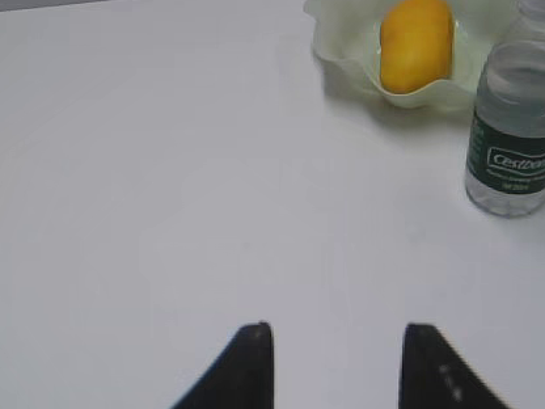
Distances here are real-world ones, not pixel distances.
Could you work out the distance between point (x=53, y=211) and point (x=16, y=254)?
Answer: approximately 4.2 centimetres
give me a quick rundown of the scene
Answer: A mostly empty white tabletop with everything pushed to the top right. There's a yellow-orange rounded item in a pale wavy-edged dish, and a clear bottle with a green label next to it. Two dark gripper fingers show at the bottom edge.
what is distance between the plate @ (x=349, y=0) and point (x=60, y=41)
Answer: approximately 27.9 centimetres
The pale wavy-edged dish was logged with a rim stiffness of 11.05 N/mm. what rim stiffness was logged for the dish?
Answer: 11.05 N/mm
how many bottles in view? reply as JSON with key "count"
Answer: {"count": 1}
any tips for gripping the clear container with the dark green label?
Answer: Grip it around the sides with moderate force so the thin clear wall doesn't get crushed.
